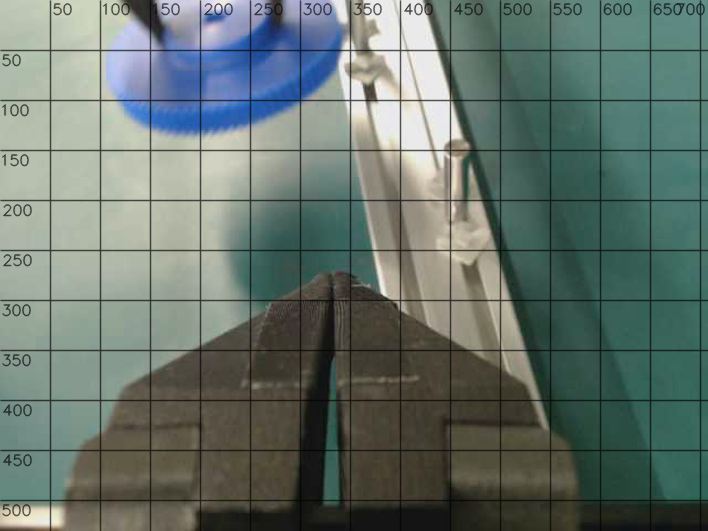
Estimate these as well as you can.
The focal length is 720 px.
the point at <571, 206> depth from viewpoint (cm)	38.9
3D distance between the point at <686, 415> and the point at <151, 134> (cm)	34.7
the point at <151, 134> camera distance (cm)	46.0
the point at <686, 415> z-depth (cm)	32.5
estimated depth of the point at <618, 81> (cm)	42.9
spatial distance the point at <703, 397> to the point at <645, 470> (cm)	4.5
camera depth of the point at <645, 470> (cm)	31.5
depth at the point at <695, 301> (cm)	35.2
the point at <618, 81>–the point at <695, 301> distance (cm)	15.0
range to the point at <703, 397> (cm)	32.8
